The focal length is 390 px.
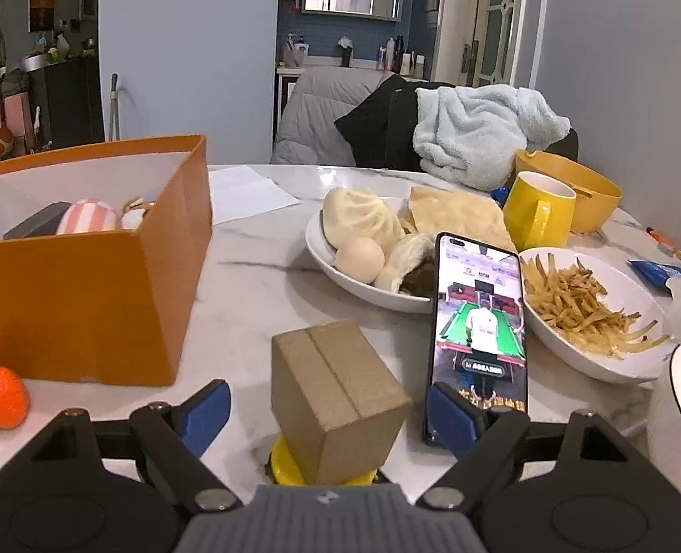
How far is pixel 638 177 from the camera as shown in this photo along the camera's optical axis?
2.119ft

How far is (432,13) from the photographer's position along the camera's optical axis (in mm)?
1696

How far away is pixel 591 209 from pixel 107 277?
0.575m

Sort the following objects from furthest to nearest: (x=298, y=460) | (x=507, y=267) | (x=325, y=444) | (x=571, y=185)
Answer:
(x=571, y=185) > (x=507, y=267) > (x=298, y=460) > (x=325, y=444)

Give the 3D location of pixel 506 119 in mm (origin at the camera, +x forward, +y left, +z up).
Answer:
(616, -299, 286)

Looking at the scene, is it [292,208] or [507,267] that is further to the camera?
[292,208]

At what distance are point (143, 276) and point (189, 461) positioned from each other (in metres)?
0.151

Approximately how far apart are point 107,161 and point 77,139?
3144 millimetres

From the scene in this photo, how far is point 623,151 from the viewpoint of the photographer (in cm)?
68.2

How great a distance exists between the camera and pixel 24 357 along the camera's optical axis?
0.204 metres

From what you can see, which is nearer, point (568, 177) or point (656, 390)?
point (656, 390)

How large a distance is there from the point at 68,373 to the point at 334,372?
0.649ft

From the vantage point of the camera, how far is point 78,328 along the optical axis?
0.198 m

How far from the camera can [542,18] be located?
86.6 cm

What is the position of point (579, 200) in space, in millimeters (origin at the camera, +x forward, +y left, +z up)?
(462, -333, 109)

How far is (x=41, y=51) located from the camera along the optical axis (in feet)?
6.436

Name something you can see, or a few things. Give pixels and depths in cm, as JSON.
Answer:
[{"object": "orange box", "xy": [63, 288], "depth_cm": 18.1}, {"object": "yellow toy", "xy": [286, 466], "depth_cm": 18.3}, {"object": "small cardboard box", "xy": [337, 402], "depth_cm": 15.0}, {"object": "phone", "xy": [480, 329], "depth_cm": 25.2}, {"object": "yellow mug", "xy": [539, 210], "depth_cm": 37.9}]

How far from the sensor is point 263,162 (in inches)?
76.47
